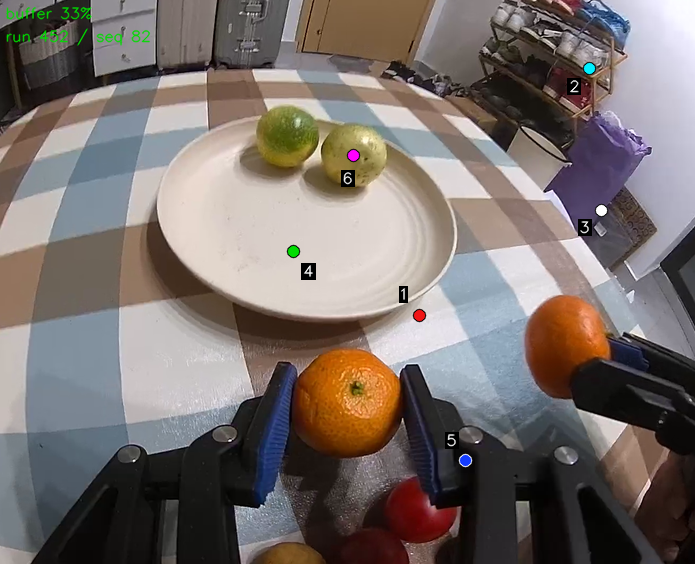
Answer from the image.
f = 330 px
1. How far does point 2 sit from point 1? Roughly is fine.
Close to 158 centimeters.
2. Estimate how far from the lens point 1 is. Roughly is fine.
Roughly 21 centimeters from the viewpoint.
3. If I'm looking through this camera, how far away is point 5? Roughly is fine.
Point 5 sits about 7 centimeters away.
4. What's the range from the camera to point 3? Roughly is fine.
I'd estimate 117 centimeters.
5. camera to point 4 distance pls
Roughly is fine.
I'd say 21 centimeters.
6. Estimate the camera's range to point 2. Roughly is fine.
91 centimeters or so.
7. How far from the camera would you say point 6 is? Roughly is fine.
I'd estimate 24 centimeters.
